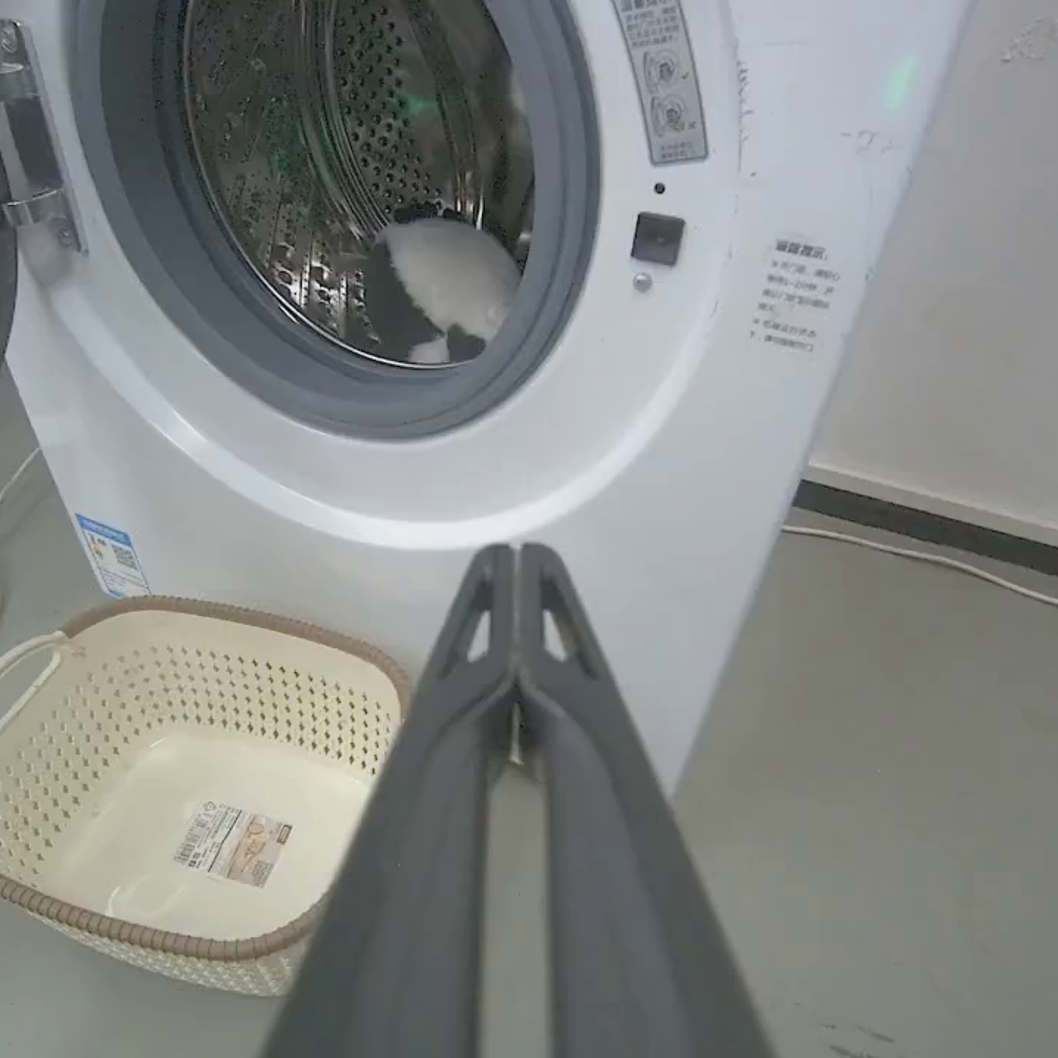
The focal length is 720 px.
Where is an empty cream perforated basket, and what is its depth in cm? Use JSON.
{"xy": [151, 781], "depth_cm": 62.3}
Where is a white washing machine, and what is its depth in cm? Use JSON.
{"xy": [622, 441], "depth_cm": 40.8}
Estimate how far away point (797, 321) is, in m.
0.32
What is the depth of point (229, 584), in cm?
63.9
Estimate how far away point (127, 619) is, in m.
0.58
